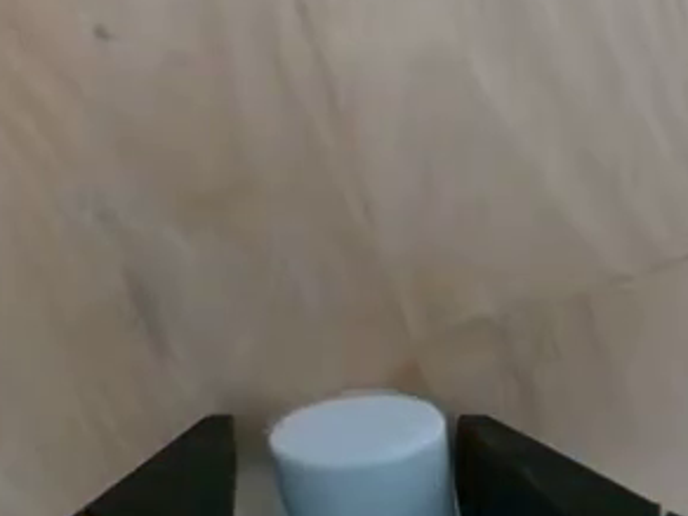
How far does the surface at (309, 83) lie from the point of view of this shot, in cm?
That's 9.8cm.
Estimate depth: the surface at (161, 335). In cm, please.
10.0cm, roughly.
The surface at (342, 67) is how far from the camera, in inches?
Roughly 3.9in from the viewpoint.
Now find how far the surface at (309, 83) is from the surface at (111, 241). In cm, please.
My estimate is 3.2cm.
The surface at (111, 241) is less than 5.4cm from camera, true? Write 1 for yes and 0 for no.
0
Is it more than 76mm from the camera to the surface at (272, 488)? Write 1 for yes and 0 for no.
1
